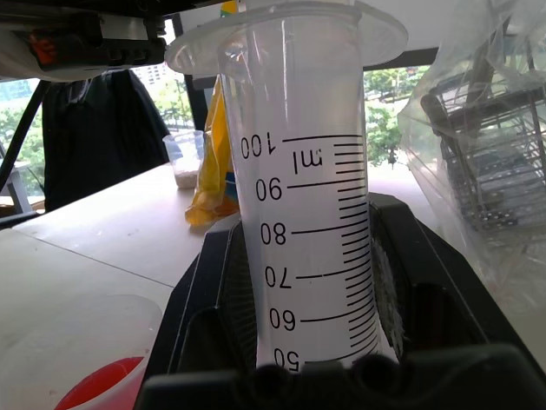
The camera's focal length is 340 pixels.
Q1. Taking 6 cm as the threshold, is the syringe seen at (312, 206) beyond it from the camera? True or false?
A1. true

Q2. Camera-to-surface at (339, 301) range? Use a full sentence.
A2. The distance between the camera and the surface at (339, 301) comes out to 8.2 cm.

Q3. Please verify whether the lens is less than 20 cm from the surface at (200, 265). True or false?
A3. true

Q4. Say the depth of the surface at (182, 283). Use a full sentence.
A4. In camera coordinates, the surface at (182, 283) has a depth of 7.0 cm.

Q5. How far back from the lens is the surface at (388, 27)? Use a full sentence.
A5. Relative to the camera, the surface at (388, 27) sits at a depth of 8.4 cm.

